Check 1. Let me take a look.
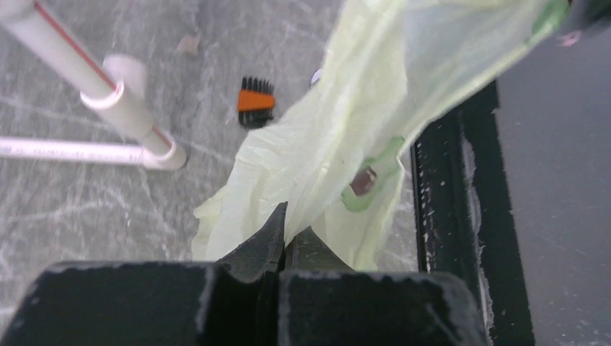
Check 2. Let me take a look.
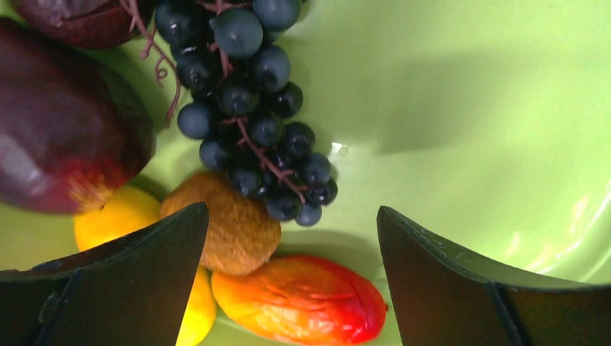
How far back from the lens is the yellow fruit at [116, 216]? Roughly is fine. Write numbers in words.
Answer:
Seven inches
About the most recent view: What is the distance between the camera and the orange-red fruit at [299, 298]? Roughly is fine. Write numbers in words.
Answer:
Seven inches
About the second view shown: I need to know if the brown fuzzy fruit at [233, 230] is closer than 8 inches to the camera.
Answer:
Yes
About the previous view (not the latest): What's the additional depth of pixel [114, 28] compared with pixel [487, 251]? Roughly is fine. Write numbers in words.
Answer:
Four inches
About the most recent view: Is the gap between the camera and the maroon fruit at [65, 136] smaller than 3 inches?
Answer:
No
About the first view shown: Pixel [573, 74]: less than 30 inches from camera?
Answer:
Yes
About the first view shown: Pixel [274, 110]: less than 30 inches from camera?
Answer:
Yes
